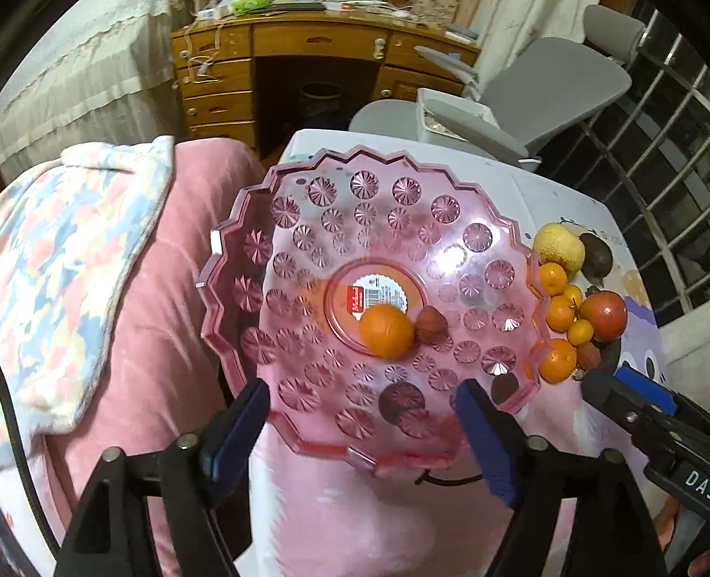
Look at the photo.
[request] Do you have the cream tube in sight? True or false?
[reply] False
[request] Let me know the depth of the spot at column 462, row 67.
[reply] 0.734 m
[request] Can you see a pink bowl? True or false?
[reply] True
